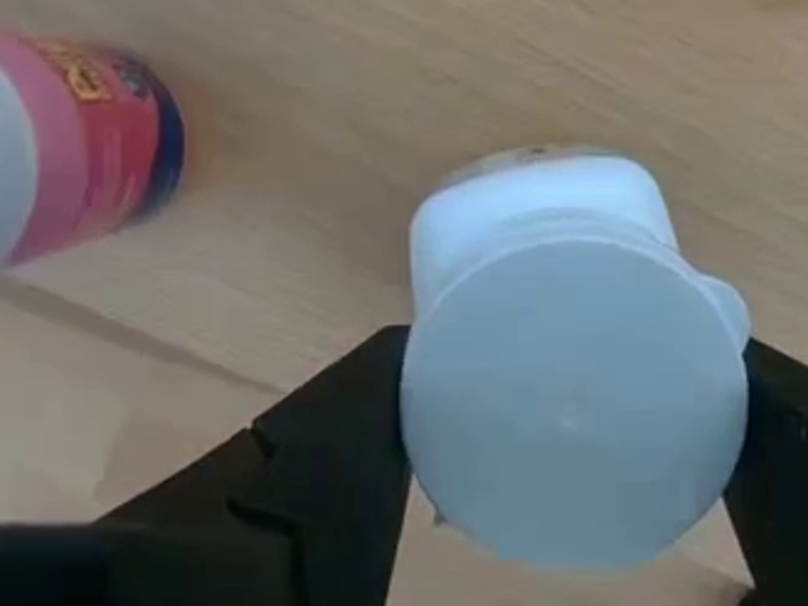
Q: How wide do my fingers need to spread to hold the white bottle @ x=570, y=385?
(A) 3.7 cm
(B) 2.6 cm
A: (A)
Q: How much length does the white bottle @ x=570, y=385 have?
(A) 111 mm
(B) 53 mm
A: (B)
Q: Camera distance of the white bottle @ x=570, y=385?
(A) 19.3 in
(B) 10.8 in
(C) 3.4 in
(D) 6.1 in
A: (C)
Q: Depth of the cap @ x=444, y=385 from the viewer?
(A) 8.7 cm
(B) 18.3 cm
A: (A)
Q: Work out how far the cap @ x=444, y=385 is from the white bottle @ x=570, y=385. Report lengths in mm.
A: 14 mm
